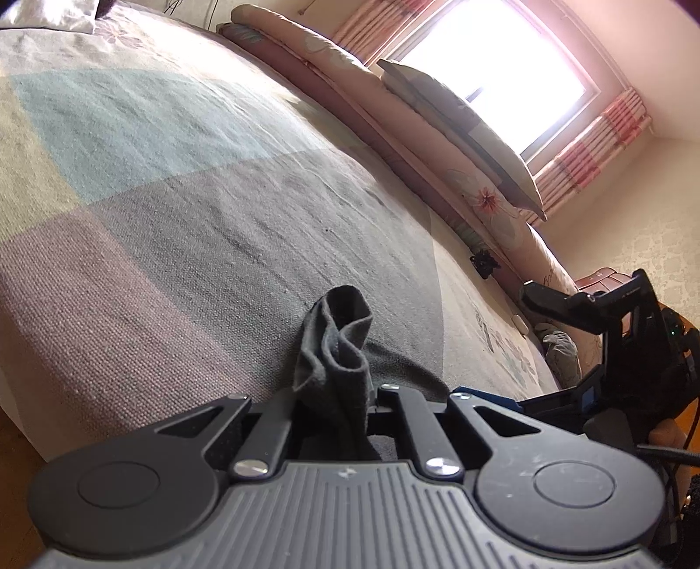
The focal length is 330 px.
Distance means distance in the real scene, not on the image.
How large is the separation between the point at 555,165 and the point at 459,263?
2227 mm

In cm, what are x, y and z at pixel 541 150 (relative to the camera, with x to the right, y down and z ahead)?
(159.6, -119.2, 213.7)

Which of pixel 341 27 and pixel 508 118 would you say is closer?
pixel 341 27

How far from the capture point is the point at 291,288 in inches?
7.31

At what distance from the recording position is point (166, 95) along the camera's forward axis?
22.6 centimetres

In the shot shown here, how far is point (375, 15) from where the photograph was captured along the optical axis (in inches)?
70.34

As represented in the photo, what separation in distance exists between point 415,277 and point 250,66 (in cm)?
63.2

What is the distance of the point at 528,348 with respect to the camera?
65.4 centimetres

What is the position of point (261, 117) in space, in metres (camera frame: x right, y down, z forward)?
(-0.106, -0.223, 0.357)

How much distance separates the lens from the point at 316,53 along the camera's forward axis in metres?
0.775

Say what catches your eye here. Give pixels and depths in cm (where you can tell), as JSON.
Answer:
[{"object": "bed", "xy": [184, 228], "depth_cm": 15.3}, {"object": "rolled quilt", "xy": [495, 206], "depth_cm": 84.6}, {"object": "dark garment", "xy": [337, 350]}]

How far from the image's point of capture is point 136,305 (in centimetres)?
10.8

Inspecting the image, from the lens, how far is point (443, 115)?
0.835 m

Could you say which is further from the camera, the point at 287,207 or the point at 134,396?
the point at 287,207

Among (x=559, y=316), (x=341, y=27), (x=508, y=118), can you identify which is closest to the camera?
(x=559, y=316)

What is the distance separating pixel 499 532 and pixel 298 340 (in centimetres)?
13.3

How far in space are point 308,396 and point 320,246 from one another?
0.161 metres

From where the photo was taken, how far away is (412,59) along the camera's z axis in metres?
2.140
